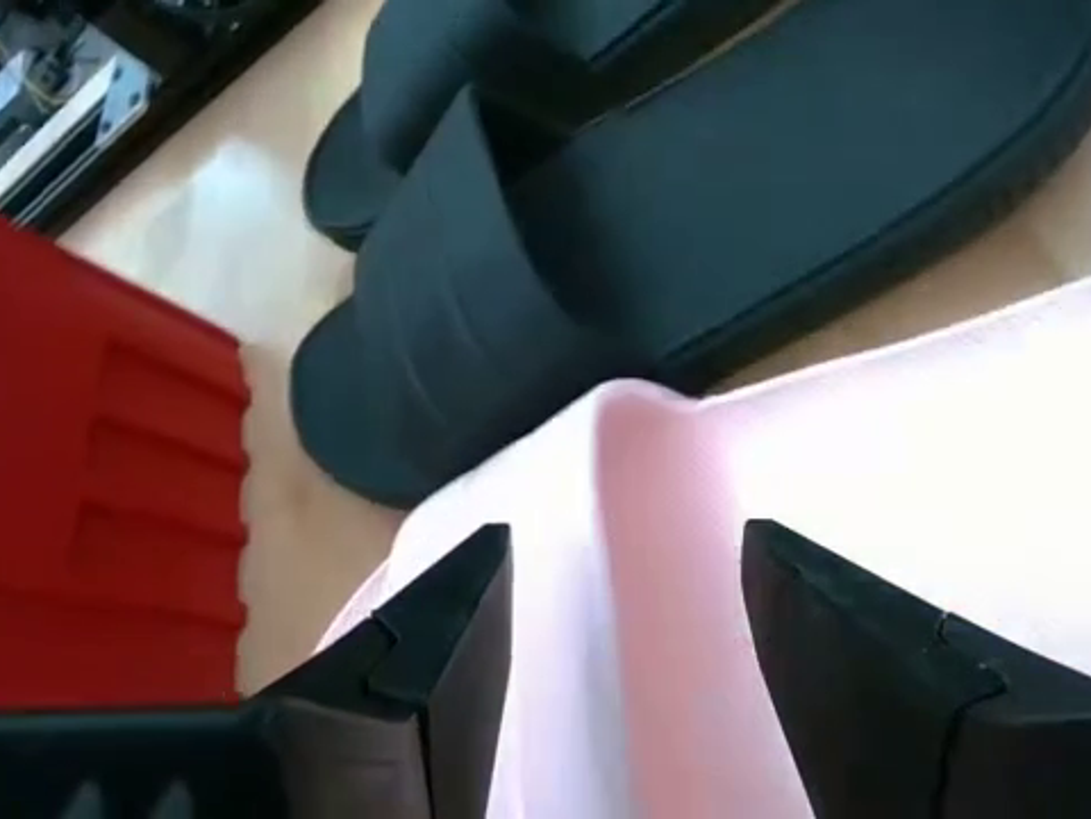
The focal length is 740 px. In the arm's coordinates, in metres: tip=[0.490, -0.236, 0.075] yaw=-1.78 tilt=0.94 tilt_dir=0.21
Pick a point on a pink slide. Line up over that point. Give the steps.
Pink slide: at (1023, 458)
Where the gripper would land: (755, 626)
Gap right in the image ≈ 0.059 m
Gap up in the image ≈ 0.026 m
Image right, in the arm's axes = (cos(yaw), sin(yaw)) = (cos(-1.78), sin(-1.78)) = (-0.208, -0.978)
Image up, in the arm's axes = (-sin(yaw), cos(yaw)) = (0.978, -0.208)
Move = gap right × image right + gap up × image up = 0.059 × (-0.208, -0.978) + 0.026 × (0.978, -0.208) = (0.013, -0.063) m
Goal = tip + move = (0.490, -0.236) + (0.013, -0.063) = (0.503, -0.299) m
Distance to move = √(0.013² + (-0.063)²) = 0.064 m
Lined up to begin with (within 0.02 m)? 0.064 ≥ 0.02, so no
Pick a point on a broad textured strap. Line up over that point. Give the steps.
Broad textured strap: at (444, 44)
Where the gripper would land: (755, 626)
Gap right in the image ≈ -0.053 m
Gap up in the image ≈ 0.160 m
Image right, in the arm's axes = (cos(yaw), sin(yaw)) = (cos(-1.78), sin(-1.78)) = (-0.208, -0.978)
Image up, in the arm's axes = (-sin(yaw), cos(yaw)) = (0.978, -0.208)
Move = gap right × image right + gap up × image up = -0.053 × (-0.208, -0.978) + 0.160 × (0.978, -0.208) = (0.168, 0.019) m
Goal = tip + move = (0.490, -0.236) + (0.168, 0.019) = (0.658, -0.217) m
Distance to move = √(0.168² + 0.019²) = 0.169 m
Lined up to begin with (within 0.02 m)? 0.169 ≥ 0.02, so no
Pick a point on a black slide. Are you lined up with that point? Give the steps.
Black slide: at (564, 58)
Where the gripper would land: (755, 626)
Gap right in the image ≈ -0.024 m
Gap up in the image ≈ 0.158 m
Image right, in the arm's axes = (cos(yaw), sin(yaw)) = (cos(-1.78), sin(-1.78)) = (-0.208, -0.978)
Image up, in the arm's axes = (-sin(yaw), cos(yaw)) = (0.978, -0.208)
Move = gap right × image right + gap up × image up = -0.024 × (-0.208, -0.978) + 0.158 × (0.978, -0.208) = (0.160, -0.009) m
Goal = tip + move = (0.490, -0.236) + (0.160, -0.009) = (0.650, -0.245) m
Distance to move = √(0.160² + (-0.009)²) = 0.160 m
Lined up (within 0.02 m)? 0.160 ≥ 0.02, so no
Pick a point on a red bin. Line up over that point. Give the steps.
Red bin: at (39, 399)
Where the gripper would land: (755, 626)
Gap right in the image ≈ -0.196 m
Gap up in the image ≈ 0.076 m
Image right, in the arm's axes = (cos(yaw), sin(yaw)) = (cos(-1.78), sin(-1.78)) = (-0.208, -0.978)
Image up, in the arm's axes = (-sin(yaw), cos(yaw)) = (0.978, -0.208)
Move = gap right × image right + gap up × image up = -0.196 × (-0.208, -0.978) + 0.076 × (0.978, -0.208) = (0.115, 0.176) m
Goal = tip + move = (0.490, -0.236) + (0.115, 0.176) = (0.605, -0.060) m
Distance to move = √(0.115² + 0.176²) = 0.210 m
Lined up to begin with (within 0.02 m)? 0.210 ≥ 0.02, so no
